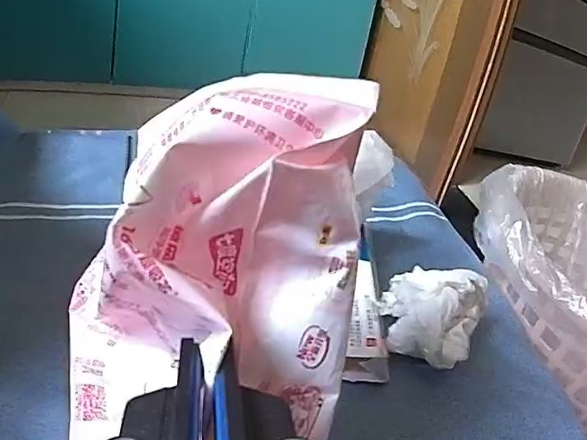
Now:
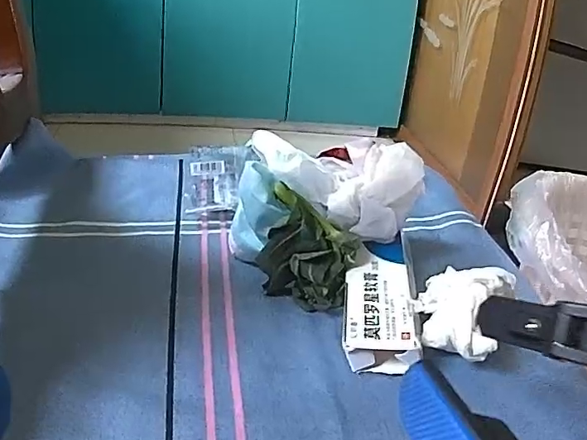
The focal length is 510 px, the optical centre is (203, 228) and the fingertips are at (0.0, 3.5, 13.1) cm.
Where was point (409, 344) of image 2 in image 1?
[374, 351]
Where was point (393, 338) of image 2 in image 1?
[357, 345]
